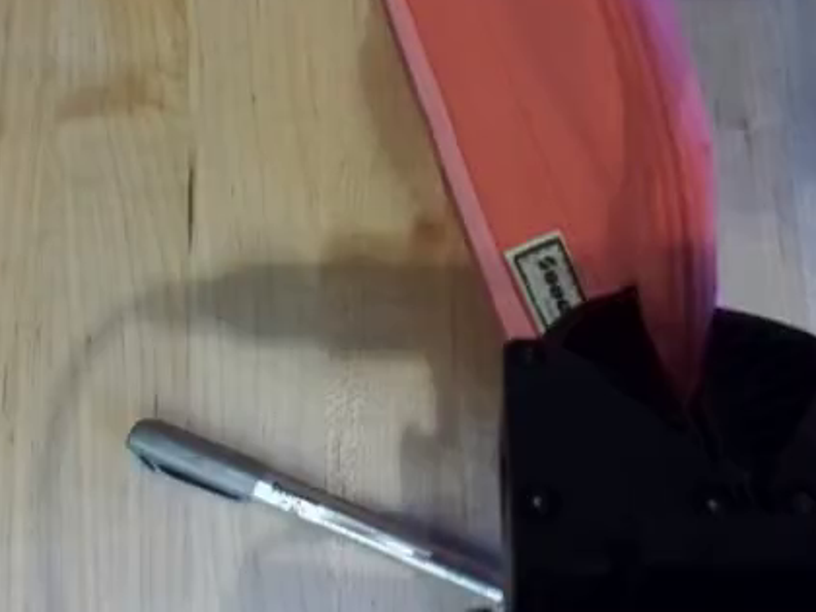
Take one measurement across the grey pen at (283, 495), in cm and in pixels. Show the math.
Actual size ≈ 12.9 cm
Edges: (129, 433), (490, 578)
Size in the image = √((490 − 129)² + (578 − 433)²) = 389 px
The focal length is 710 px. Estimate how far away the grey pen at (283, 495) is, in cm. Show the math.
Depth = focal length × actual size / size in the image = 710 × 12.9 / 389 = 23.5 cm
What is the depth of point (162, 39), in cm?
26.1
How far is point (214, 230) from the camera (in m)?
0.253
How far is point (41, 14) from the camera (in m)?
0.258
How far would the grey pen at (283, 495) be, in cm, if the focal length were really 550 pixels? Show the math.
Depth = focal length × actual size / size in the image = 550 × 12.9 / 389 = 18.2 cm
